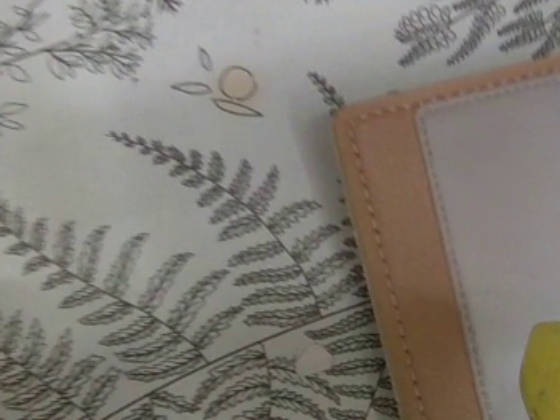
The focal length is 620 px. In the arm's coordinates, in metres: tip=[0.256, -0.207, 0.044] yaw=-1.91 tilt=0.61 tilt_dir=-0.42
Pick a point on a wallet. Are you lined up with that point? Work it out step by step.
Wallet: at (504, 219)
Spot straight below the gripper: (202, 328)
Gap right in the picture ≈ 0.061 m
Gap up in the picture ≈ 0.020 m
Picture right, in the arm's axes = (cos(yaw), sin(yaw)) = (cos(-1.91), sin(-1.91)) = (-0.333, -0.943)
Picture up, in the arm's axes = (-sin(yaw), cos(yaw)) = (0.943, -0.333)
Move = gap right · picture right + gap up · picture up = 0.061 · (-0.333, -0.943) + 0.020 · (0.943, -0.333) = (-0.001, -0.064) m
Target = tip + move = (0.256, -0.207) + (-0.001, -0.064) = (0.255, -0.271) m
Length of the move = √((-0.001)² + (-0.064)²) = 0.064 m
Lined up (within 0.02 m)? 0.064 ≥ 0.02, so no
